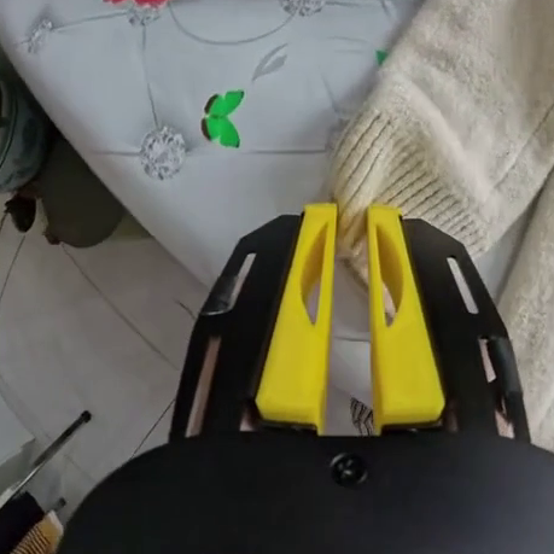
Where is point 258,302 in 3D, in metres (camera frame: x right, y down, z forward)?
(-0.005, 0.006, 0.088)

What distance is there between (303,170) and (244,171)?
34mm

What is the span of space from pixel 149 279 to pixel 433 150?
1050 mm

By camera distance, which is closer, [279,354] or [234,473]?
[234,473]

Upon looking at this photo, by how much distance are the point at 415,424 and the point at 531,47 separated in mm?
220

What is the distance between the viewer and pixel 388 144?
15.3 centimetres

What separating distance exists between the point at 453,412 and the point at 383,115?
5.64 inches

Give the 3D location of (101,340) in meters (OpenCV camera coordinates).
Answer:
(-0.609, 0.237, 1.125)

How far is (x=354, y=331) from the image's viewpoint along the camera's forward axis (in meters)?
0.189

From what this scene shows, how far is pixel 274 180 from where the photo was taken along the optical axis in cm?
18.5

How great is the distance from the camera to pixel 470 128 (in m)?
0.155

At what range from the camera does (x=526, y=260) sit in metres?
0.152

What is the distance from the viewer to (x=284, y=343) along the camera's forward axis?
0.259 ft

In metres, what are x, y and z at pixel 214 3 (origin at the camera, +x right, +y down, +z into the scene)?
(-0.054, -0.179, 0.182)

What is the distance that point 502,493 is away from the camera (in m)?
0.043

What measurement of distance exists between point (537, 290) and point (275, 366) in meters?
0.156

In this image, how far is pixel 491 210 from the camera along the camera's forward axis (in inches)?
6.45

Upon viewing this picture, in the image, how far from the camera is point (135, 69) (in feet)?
0.636

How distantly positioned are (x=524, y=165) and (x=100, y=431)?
1474mm

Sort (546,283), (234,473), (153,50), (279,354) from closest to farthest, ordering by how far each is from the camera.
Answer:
(234,473)
(279,354)
(546,283)
(153,50)

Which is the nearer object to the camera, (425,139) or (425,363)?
(425,363)

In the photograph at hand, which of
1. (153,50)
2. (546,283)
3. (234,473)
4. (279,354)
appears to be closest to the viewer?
(234,473)

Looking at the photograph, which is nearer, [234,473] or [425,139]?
[234,473]
